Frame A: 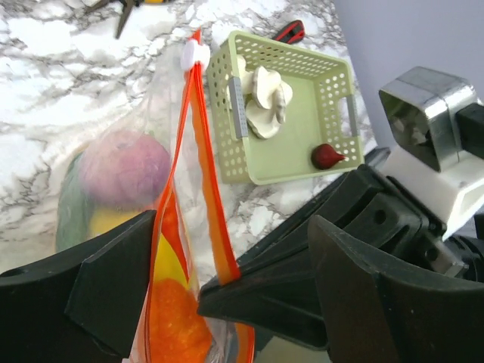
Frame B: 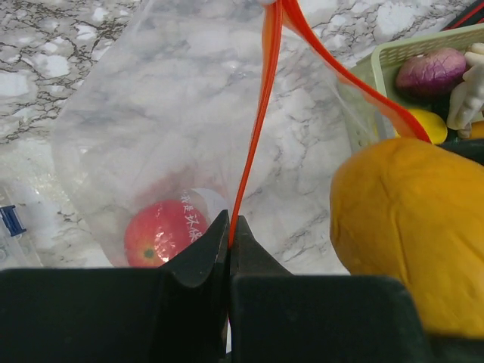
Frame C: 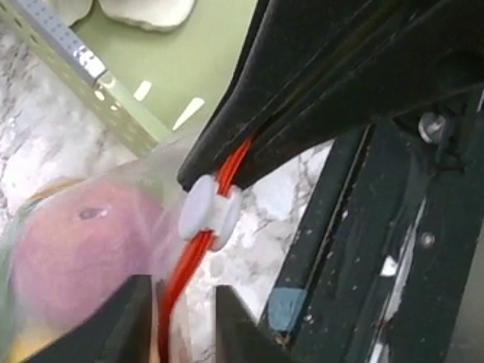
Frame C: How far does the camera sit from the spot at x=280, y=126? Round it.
Depth: 5 in.
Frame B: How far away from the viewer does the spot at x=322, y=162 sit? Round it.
The spot at x=322, y=162 sits about 15 in away.
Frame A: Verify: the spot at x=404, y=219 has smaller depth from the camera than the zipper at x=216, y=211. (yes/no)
yes
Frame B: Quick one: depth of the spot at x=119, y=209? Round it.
12 in.
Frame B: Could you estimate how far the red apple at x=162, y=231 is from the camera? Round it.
The depth is 10 in.
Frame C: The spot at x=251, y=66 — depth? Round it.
Maybe 4 in.
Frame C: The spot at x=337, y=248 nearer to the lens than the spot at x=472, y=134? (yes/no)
yes
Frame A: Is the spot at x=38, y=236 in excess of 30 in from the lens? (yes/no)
no
